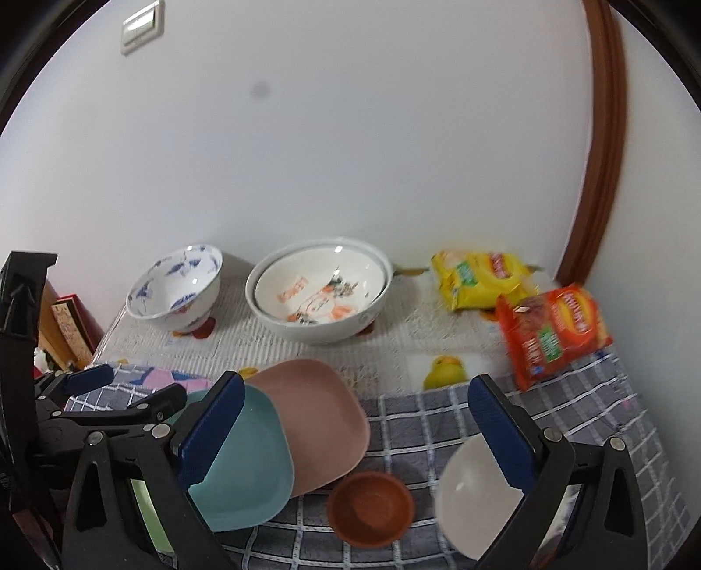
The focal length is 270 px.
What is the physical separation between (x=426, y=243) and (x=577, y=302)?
0.273 meters

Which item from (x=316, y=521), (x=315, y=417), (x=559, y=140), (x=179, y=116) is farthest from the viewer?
(x=559, y=140)

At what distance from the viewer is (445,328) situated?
1.186 feet

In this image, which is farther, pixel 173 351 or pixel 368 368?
pixel 173 351

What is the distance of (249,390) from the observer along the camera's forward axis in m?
0.229

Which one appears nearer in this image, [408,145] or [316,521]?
[316,521]

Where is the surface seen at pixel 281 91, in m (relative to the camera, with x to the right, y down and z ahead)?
(-0.105, -0.294, 0.289)

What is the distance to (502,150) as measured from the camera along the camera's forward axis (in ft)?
1.147

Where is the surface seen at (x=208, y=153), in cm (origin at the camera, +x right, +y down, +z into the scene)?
(-23.1, -22.7, 33.2)

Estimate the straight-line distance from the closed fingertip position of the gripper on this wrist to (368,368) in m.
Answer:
0.188

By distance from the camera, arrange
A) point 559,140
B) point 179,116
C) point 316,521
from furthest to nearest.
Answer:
point 559,140
point 179,116
point 316,521

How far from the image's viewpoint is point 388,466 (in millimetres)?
223

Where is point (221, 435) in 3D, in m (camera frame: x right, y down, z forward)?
(-0.051, 0.052, 0.084)

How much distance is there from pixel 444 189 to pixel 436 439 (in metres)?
0.362

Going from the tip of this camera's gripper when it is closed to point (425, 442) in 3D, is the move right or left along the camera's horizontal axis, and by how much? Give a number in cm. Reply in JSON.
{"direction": "right", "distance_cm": 6.9}

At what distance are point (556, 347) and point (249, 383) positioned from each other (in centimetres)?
36.4

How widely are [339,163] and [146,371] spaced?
0.420 meters

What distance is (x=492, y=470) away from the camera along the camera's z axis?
185 millimetres

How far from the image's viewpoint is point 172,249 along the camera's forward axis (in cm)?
42.3

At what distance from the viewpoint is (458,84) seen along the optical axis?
286 mm

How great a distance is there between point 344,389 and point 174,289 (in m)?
0.365

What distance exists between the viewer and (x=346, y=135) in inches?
13.38

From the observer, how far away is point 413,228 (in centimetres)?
43.7

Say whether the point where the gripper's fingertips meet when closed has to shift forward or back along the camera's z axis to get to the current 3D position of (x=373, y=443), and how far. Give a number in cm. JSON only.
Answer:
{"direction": "forward", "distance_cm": 11.4}

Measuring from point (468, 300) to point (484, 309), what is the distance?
0.166 feet

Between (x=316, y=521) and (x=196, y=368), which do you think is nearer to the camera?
(x=316, y=521)

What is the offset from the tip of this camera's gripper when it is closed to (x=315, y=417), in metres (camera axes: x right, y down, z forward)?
(-0.043, 0.087, 0.131)
